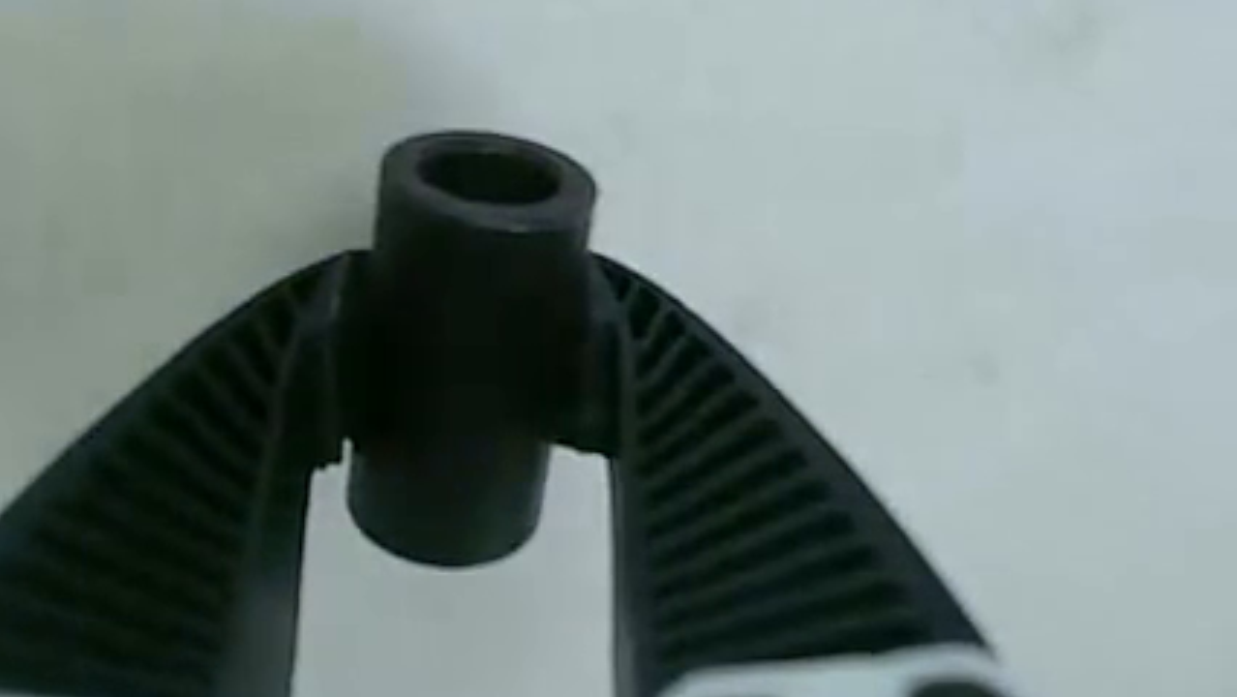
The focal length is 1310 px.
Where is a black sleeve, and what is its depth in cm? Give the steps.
Position in the image: (477, 335)
Edges: (438, 563), (516, 138)
Size in pixels = sqrt((516 - 438)**2 + (563 - 138)**2) = 432 px
Physical size ~ 4.1 cm
Depth = focal length * physical size / size in pixels = 1310 * 4.1 / 432 = 12.4 cm
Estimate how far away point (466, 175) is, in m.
0.122
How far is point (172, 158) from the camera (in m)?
0.133
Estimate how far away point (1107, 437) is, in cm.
14.3
